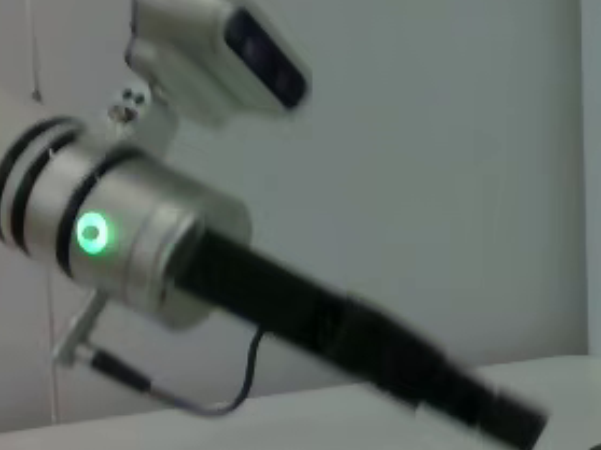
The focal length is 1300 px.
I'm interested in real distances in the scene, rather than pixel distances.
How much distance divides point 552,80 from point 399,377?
548 mm

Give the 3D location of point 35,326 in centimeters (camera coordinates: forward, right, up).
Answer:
(79.5, -15.3, -5.9)

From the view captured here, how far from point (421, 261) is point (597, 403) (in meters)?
0.165

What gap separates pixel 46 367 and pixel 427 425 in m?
0.228

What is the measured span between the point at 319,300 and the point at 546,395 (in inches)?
17.86

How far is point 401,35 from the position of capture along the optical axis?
871mm

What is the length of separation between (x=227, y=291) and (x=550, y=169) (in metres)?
0.561

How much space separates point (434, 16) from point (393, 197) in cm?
12.6

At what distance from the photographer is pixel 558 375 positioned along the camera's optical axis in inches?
35.10

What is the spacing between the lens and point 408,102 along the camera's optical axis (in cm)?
88.1

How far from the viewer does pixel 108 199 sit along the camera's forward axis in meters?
0.432

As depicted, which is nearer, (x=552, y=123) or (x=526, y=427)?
(x=526, y=427)

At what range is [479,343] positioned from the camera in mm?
930

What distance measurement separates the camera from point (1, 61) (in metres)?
0.766

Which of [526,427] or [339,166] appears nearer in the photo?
[526,427]

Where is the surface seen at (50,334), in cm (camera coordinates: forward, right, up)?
(79.8, -14.6, -6.5)

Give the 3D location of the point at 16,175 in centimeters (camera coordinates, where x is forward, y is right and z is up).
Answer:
(44.2, -9.1, 1.6)

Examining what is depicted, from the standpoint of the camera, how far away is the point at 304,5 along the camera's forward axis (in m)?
0.838

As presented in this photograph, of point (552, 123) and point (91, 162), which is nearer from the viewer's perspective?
point (91, 162)

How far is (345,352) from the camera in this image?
421 mm

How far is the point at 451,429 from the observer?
2.515 ft
